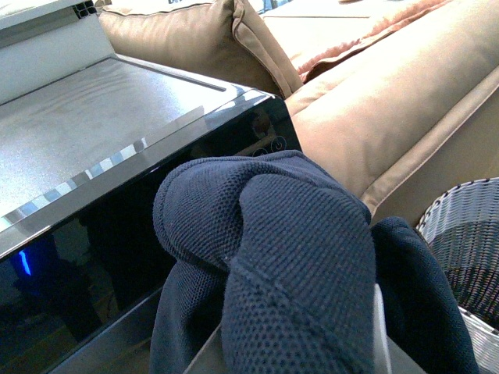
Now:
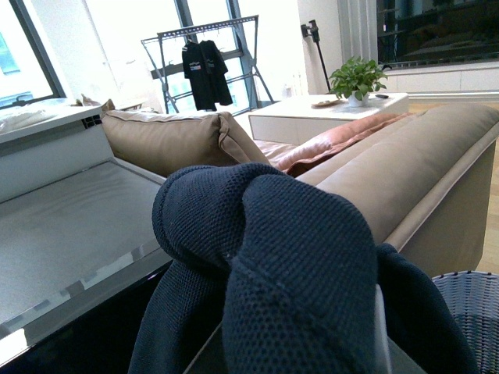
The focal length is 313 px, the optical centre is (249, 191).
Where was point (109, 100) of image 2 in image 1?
out of view
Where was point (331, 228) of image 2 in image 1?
on the gripper
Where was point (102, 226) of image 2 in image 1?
[106, 119]
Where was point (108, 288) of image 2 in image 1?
[116, 176]
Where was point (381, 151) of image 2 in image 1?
[422, 39]
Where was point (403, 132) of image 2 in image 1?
[451, 15]
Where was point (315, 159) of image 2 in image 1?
[340, 57]
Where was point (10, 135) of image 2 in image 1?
out of view
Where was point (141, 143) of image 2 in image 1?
[145, 40]
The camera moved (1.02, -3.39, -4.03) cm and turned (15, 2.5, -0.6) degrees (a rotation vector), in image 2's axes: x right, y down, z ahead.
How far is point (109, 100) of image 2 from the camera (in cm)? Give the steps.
Match in image 1: out of view, so can't triangulate
Depth by eye ≈ 120.4 cm
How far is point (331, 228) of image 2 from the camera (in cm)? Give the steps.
Match in image 1: it moves with the camera, so can't triangulate
Depth by eye ≈ 6.8 cm
